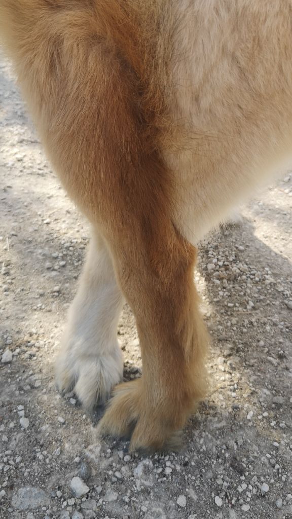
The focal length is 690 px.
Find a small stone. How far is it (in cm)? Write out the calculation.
Position in the image: (29, 498)
Opposite edges: (11, 500), (47, 497)
Span in the image = √((47 − 11)² + (500 − 497)²) = 36 px
Physical span ≈ 3.4 cm
Distance = focal length × physical span / span in the image = 690 × 3.4 / 36 = 65.2 cm
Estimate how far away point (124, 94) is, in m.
0.550
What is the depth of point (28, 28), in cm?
55.4
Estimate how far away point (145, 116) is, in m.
0.558
